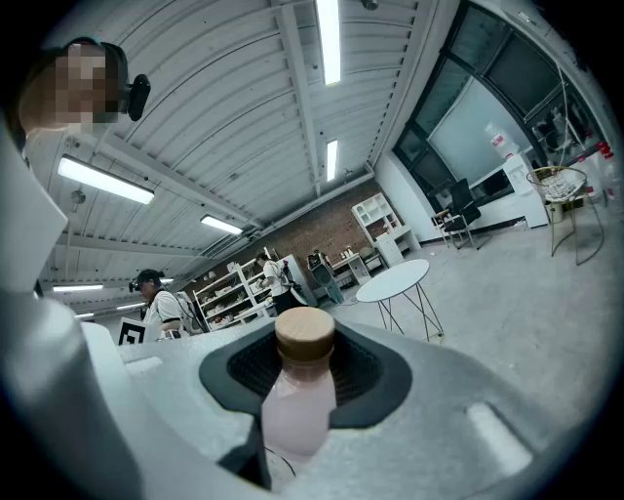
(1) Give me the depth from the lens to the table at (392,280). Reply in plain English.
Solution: Roughly 0.8 m from the viewpoint.
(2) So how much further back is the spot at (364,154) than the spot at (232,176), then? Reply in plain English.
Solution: 1.3 m, approximately.
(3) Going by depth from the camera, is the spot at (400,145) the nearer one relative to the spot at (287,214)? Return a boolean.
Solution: True
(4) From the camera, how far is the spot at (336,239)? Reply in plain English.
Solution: 4.2 m.
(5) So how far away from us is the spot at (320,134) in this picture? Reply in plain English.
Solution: I'd say 2.2 m.
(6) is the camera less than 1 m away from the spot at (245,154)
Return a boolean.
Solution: False
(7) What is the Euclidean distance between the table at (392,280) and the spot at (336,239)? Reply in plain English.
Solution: approx 3.4 m
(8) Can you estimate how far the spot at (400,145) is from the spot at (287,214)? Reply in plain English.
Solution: About 3.7 m apart.
